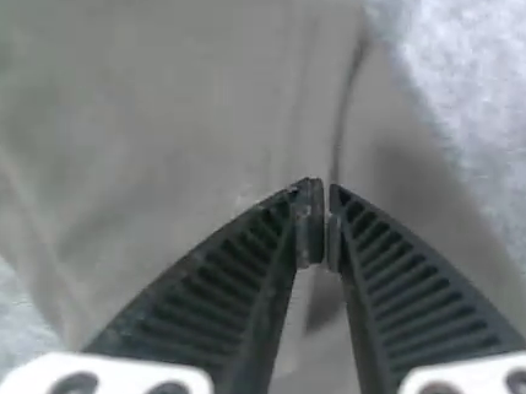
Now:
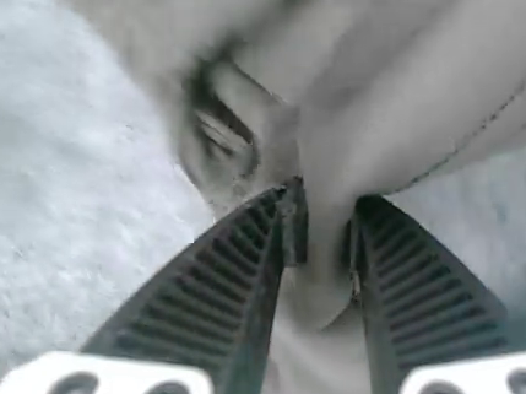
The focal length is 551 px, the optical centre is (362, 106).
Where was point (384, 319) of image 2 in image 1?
on the gripper
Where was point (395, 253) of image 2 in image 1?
on the gripper
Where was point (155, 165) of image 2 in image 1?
out of view
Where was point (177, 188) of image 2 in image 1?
out of view
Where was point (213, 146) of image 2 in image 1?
out of view
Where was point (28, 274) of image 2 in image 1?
out of view
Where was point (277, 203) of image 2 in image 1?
on the gripper
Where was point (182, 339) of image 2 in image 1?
on the gripper
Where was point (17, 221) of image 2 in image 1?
out of view
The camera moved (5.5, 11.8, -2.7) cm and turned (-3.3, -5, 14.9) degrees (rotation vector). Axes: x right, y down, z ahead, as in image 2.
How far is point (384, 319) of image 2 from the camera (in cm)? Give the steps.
Same point in image 1: it moves with the camera, so can't triangulate
Depth ≈ 9.0 cm
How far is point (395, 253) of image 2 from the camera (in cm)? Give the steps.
Same point in image 1: it moves with the camera, so can't triangulate
Depth ≈ 10.7 cm
